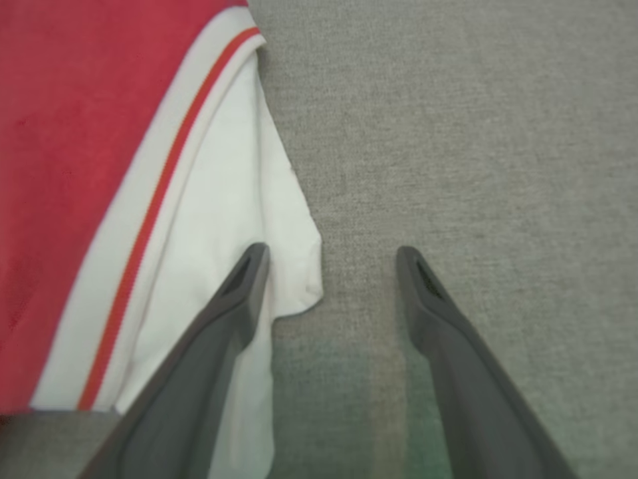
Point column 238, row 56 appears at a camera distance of 122 millimeters.
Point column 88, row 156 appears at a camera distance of 110 millimeters.
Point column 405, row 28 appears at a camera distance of 147 millimeters.
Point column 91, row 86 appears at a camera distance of 120 millimeters.
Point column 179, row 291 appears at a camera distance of 101 millimeters.
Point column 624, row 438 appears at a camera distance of 82 millimeters.
